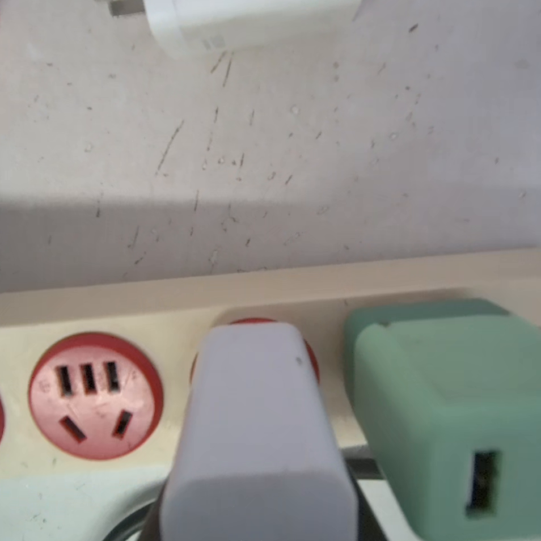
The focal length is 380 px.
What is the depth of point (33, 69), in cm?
12.9
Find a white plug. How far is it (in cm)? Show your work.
Pixel: (232, 472)
Opposite edges: (172, 469), (346, 469)
Span in pixels = 346 - 172 = 174 px
Physical span ~ 2.9 cm
Distance from the camera = focal length * physical span / span in pixels = 380 * 2.9 / 174 = 6.3 cm
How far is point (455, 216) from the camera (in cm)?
13.5
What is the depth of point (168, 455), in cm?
11.9
